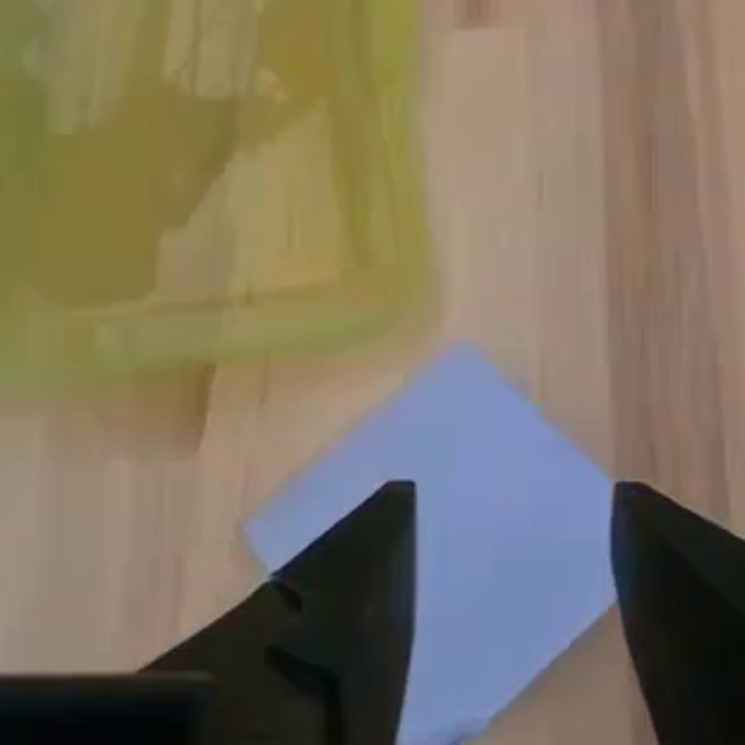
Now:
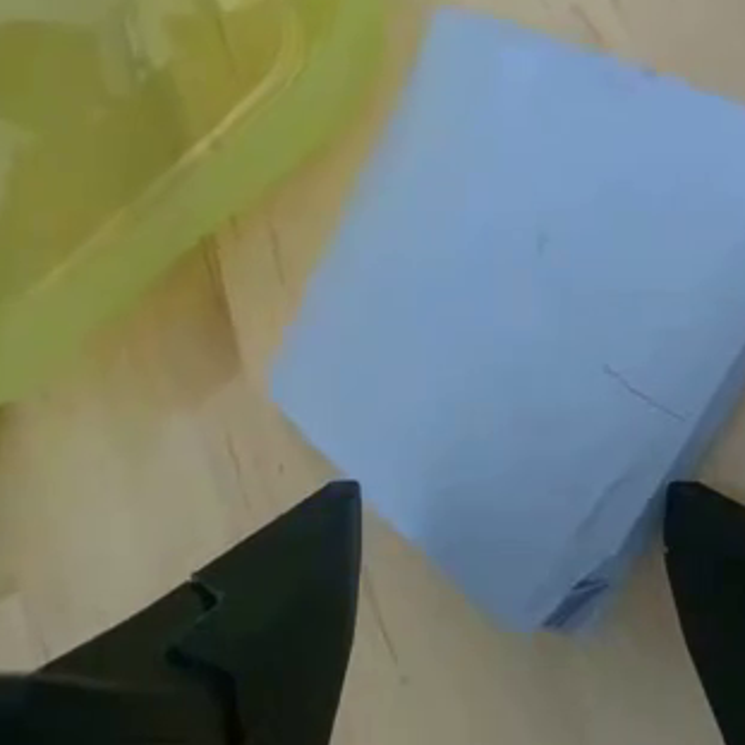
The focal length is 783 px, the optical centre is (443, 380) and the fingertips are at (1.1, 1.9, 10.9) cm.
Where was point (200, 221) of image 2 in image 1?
[210, 342]
